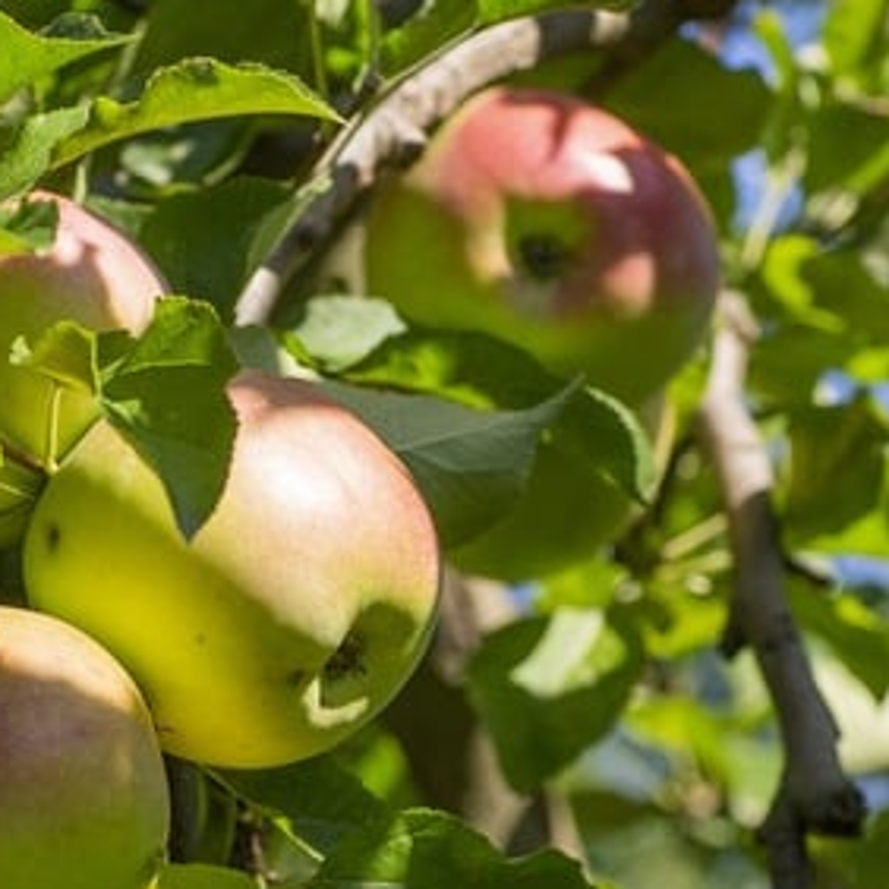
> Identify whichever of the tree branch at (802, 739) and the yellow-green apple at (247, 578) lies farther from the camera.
The tree branch
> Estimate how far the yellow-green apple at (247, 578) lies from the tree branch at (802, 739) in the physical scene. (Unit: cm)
29.2 centimeters
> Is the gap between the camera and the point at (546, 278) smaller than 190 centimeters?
Yes
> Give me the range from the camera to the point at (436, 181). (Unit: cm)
104.8 centimeters
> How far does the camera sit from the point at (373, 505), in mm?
807 millimeters
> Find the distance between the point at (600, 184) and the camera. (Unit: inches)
40.9 inches
